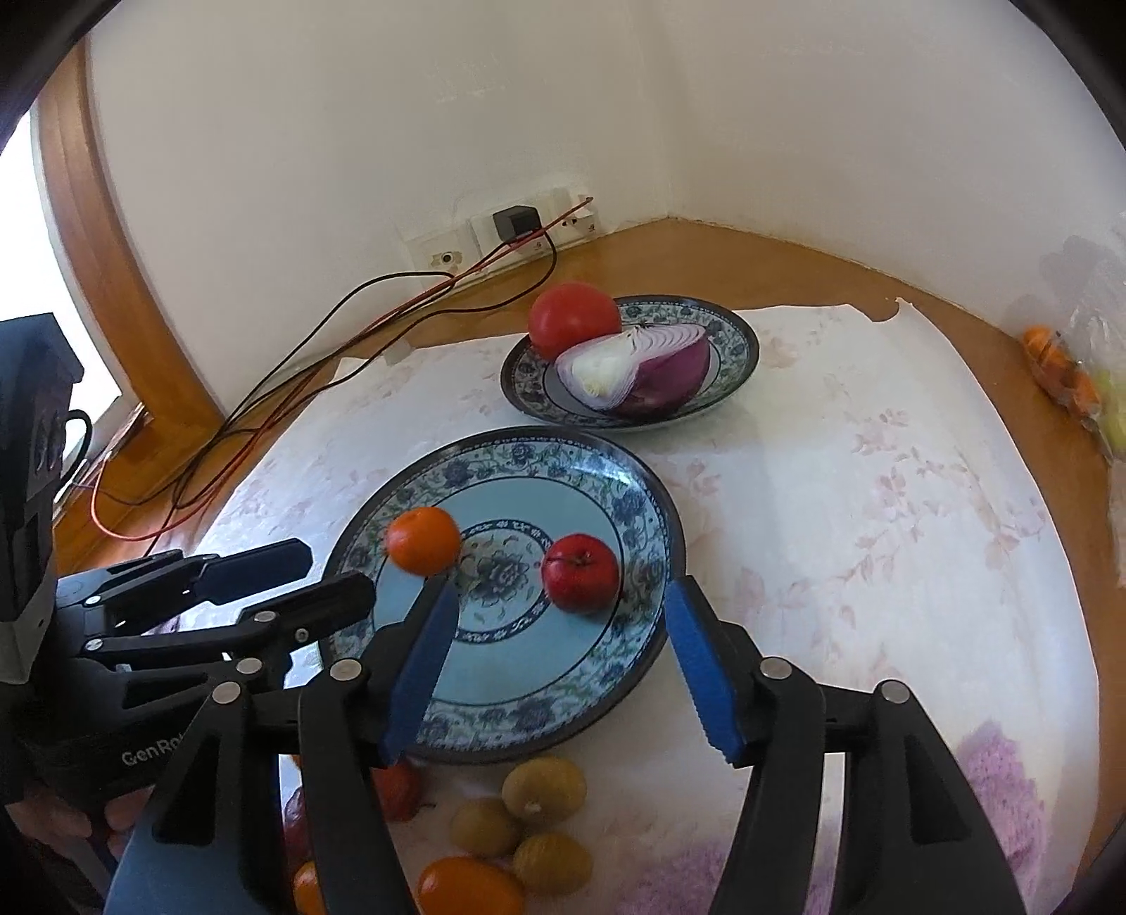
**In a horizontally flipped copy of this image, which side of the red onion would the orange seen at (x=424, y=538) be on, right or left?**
Right.

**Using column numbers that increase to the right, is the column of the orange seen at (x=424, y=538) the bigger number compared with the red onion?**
No.

